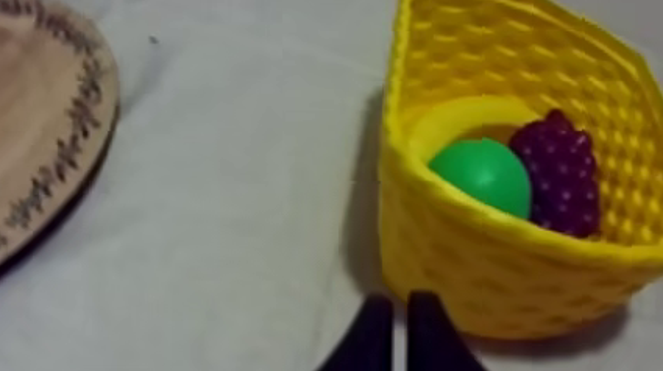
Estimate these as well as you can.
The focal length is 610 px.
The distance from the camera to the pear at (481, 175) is thirty-two centimetres.
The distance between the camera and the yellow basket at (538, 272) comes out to twenty-four centimetres.
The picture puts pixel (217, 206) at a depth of thirty-four centimetres.
